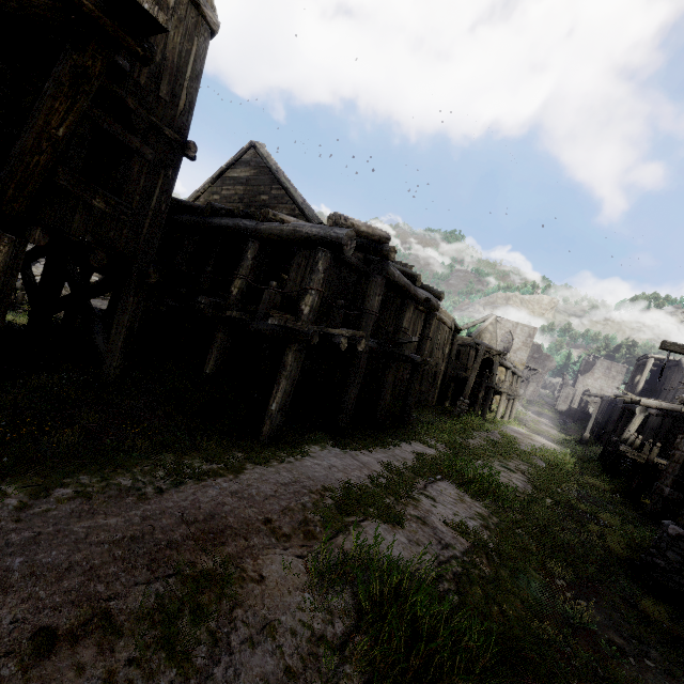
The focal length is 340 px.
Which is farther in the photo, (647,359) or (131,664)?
(647,359)

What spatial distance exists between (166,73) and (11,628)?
8.47 meters

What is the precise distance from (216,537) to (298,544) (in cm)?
97

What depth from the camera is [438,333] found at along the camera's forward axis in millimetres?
20312

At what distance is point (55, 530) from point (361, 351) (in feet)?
22.6

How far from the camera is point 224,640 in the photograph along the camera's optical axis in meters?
2.79

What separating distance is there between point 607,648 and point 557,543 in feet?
8.52

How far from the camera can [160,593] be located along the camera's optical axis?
302cm

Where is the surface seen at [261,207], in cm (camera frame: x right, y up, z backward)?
(-294, 489, -1246)

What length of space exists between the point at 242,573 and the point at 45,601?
1.57 m

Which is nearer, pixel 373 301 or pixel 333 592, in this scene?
pixel 333 592

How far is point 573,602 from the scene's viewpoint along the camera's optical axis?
5012mm

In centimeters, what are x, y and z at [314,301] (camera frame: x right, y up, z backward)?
(-59, 87, -743)

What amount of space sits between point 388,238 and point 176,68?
5966 millimetres

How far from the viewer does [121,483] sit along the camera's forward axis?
170 inches

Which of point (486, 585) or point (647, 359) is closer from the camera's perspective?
point (486, 585)

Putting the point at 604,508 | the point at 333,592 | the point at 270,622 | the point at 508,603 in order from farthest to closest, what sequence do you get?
the point at 604,508 > the point at 508,603 > the point at 333,592 > the point at 270,622

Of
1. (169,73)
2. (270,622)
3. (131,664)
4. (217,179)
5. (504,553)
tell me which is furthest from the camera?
(217,179)

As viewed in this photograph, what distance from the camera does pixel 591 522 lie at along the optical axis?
28.2ft

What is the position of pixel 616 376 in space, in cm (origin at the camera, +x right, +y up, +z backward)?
(4722, -598, -5891)

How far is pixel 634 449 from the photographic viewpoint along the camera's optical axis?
1709 centimetres

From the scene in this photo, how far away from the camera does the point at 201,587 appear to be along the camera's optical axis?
3.20 meters

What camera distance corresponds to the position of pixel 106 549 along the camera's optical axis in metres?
3.26
